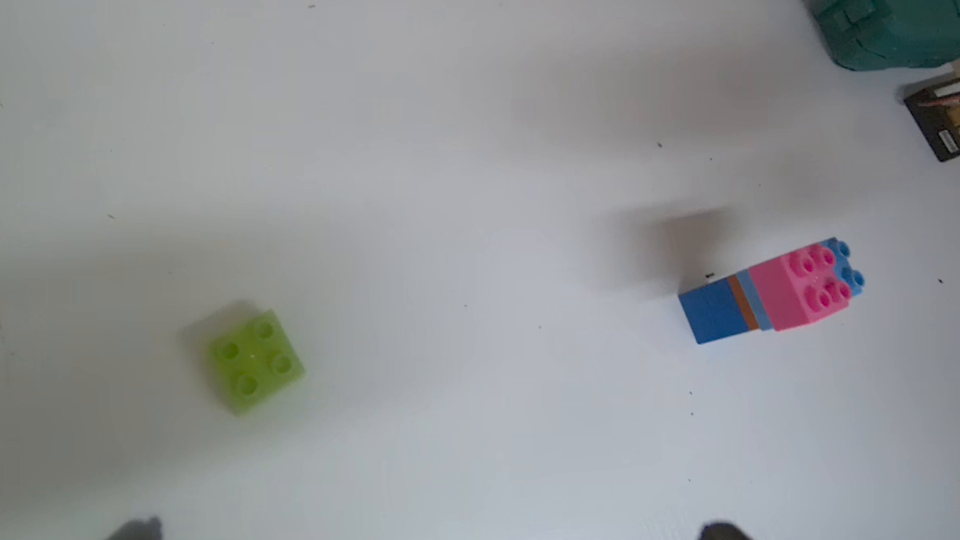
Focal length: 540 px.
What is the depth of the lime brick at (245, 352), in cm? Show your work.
Actual size ~ 3.2 cm
Edges: (232, 326), (269, 396)
Size in the image = sqrt((269 - 232)**2 + (396 - 326)**2) = 79 px
Distance = focal length * actual size / size in the image = 540 * 3.2 / 79 = 21.9 cm
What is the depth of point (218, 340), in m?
0.228
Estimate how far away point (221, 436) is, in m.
0.233
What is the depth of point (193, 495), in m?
0.223
